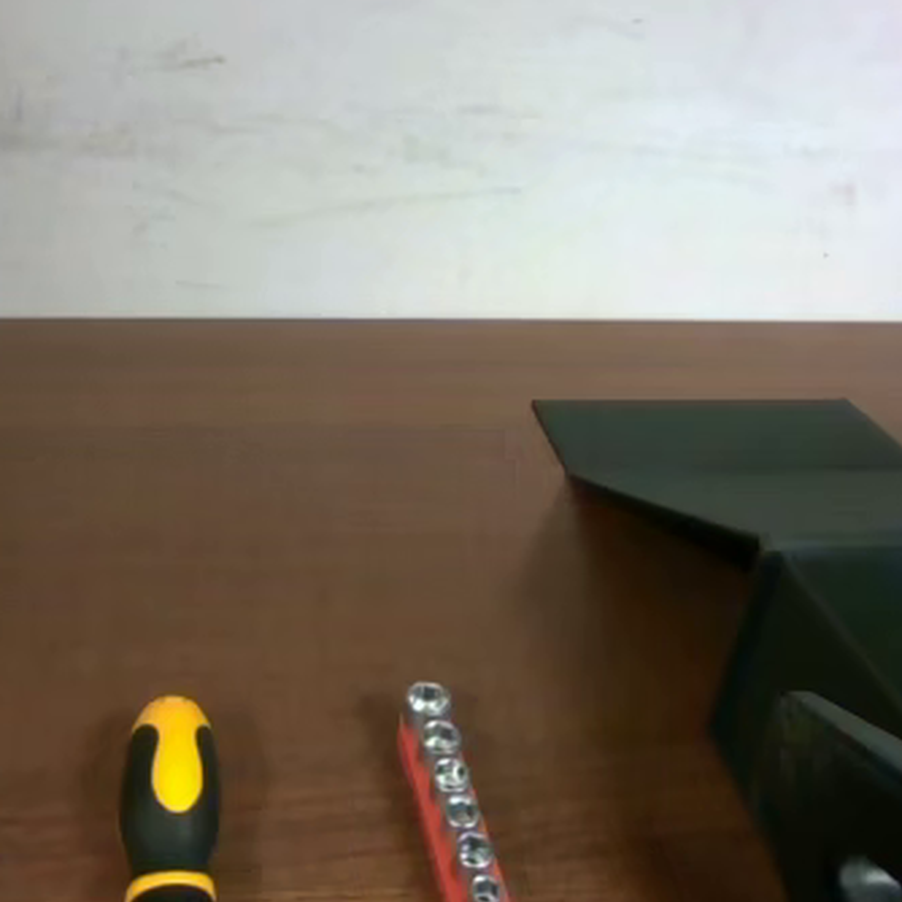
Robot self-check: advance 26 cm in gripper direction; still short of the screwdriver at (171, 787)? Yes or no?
No.
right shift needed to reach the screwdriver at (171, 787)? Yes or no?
No.
